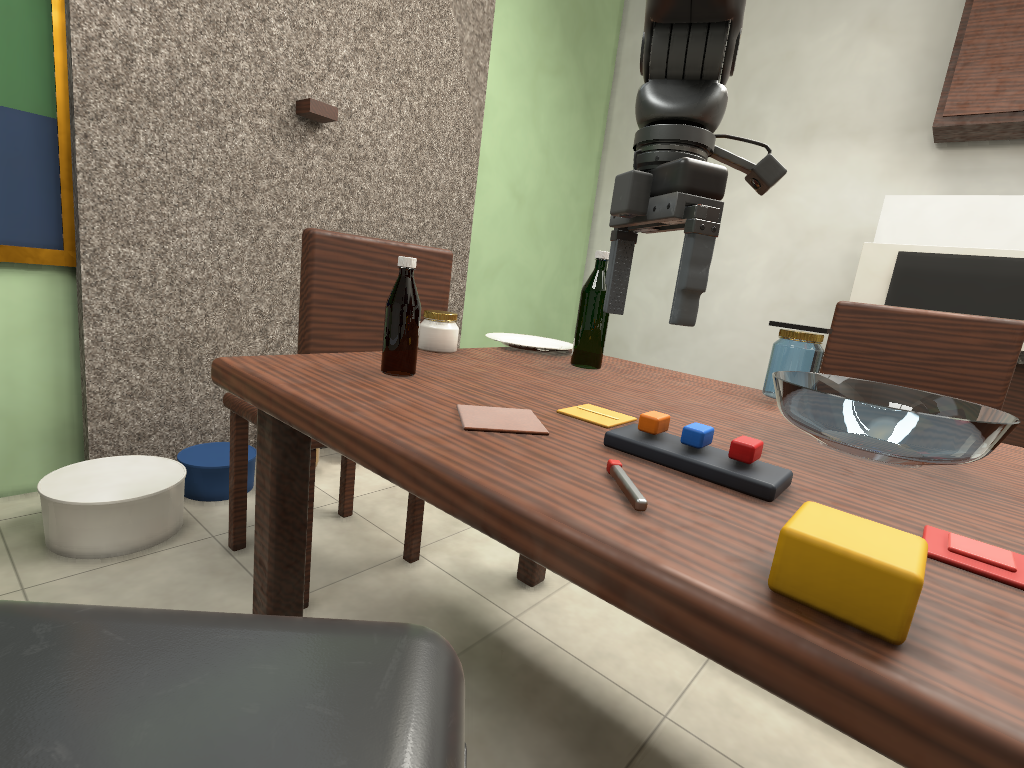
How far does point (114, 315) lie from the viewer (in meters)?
1.80

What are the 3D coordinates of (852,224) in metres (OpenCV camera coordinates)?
(1.902, -0.891, 2.927)

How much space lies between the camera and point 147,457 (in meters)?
1.78

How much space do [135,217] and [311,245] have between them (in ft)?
3.48

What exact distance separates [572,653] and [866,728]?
117.2 centimetres

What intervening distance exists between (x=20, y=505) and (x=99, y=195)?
3.431ft

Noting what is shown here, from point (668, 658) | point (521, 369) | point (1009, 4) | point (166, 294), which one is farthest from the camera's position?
point (1009, 4)

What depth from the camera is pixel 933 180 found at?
269.0cm

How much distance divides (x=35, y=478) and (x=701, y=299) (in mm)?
3481

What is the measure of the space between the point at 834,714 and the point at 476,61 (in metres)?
3.07

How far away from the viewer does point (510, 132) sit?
3.14 metres

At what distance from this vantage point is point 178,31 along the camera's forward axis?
175.6cm

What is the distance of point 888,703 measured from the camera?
0.29m

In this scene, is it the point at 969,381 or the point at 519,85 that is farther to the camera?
the point at 519,85

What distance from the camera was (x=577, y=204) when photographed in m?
3.81

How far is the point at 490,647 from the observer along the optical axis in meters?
1.34

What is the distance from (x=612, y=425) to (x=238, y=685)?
0.64 meters

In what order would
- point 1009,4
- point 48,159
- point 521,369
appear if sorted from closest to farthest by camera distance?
point 521,369
point 48,159
point 1009,4

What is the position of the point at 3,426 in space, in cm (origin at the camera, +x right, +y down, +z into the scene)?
(-166.3, 13.9, 171.4)

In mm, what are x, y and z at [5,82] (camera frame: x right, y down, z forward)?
(-1481, -881, 1532)

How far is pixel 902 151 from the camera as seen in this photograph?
276.1 centimetres

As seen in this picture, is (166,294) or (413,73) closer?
(166,294)

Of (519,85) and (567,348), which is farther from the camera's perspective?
(519,85)
